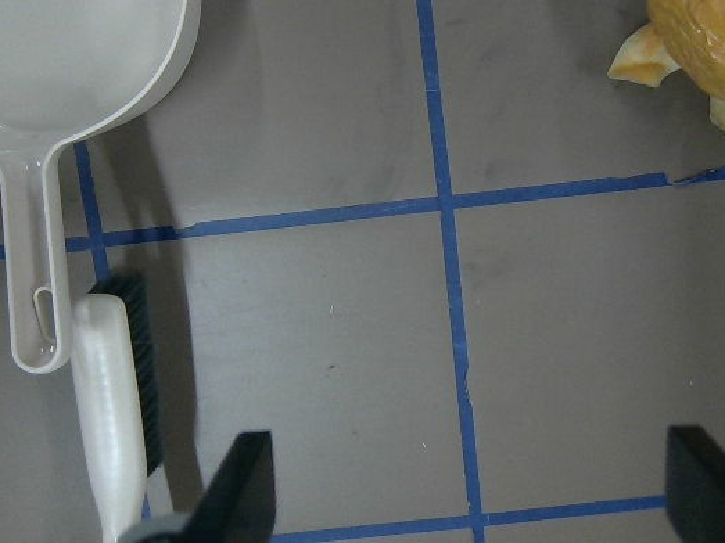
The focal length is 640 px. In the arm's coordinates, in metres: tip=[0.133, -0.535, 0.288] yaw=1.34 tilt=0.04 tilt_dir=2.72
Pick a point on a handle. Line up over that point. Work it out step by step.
Handle: pixel (39, 306)
Spot straight below the gripper: (438, 268)
Error right in the picture ≈ -0.231 m
Error up in the picture ≈ -0.005 m
Picture right, in the arm's axes = (cos(yaw), sin(yaw)) = (cos(1.34), sin(1.34)) = (0.229, 0.973)
Picture up, in the arm's axes = (-sin(yaw), cos(yaw)) = (-0.973, 0.229)
Move = error right · picture right + error up · picture up = -0.231 · (0.229, 0.973) + (-0.005) · (-0.973, 0.229) = (-0.048, -0.226) m
New position = tip + move = (0.133, -0.535) + (-0.048, -0.226) = (0.085, -0.761) m
Distance to move = √((-0.048)² + (-0.226)²) = 0.231 m
Lined up already (within 0.02 m)? 0.231 ≥ 0.02, so no
